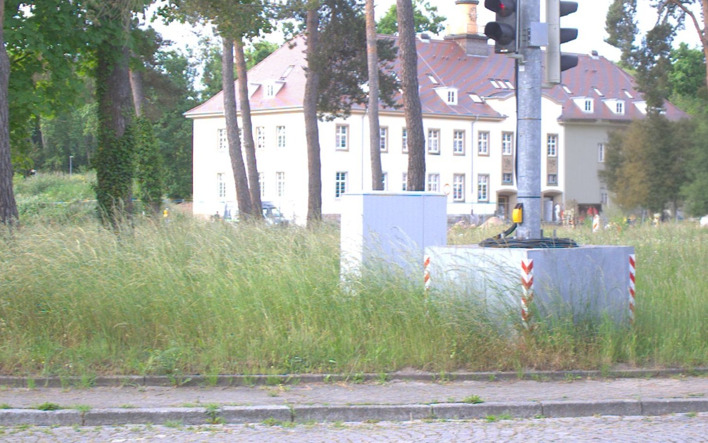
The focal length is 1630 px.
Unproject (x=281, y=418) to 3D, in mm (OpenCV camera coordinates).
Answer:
(-551, 1480, 12345)

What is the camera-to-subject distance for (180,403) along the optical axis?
1287 centimetres

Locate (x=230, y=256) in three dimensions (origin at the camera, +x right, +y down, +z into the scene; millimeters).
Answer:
(-1279, 356, 16853)

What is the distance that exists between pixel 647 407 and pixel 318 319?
3129 millimetres

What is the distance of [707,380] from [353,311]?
3180 mm

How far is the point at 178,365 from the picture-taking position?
44.6 feet

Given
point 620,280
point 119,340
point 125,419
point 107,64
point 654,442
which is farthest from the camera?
point 107,64

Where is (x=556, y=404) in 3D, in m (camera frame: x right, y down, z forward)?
(1.59, 1.43, 12.90)

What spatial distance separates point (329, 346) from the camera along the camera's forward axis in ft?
46.9

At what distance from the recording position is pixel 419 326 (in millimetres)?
14603

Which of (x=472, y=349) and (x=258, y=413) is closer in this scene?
(x=258, y=413)

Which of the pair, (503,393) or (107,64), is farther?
(107,64)

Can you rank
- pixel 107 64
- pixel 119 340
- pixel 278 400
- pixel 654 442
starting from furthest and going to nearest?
pixel 107 64
pixel 119 340
pixel 278 400
pixel 654 442

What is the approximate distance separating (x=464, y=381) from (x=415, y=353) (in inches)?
21.7

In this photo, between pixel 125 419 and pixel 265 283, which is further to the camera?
pixel 265 283

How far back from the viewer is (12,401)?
13.0m

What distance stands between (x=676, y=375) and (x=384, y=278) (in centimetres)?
276

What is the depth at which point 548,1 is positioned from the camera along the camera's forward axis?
1531 centimetres

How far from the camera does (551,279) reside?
1458cm

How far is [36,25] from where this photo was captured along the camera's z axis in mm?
24606

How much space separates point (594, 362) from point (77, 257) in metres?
4.76

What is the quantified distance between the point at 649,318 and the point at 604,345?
2.42ft

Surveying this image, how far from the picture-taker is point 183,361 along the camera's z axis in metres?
13.6
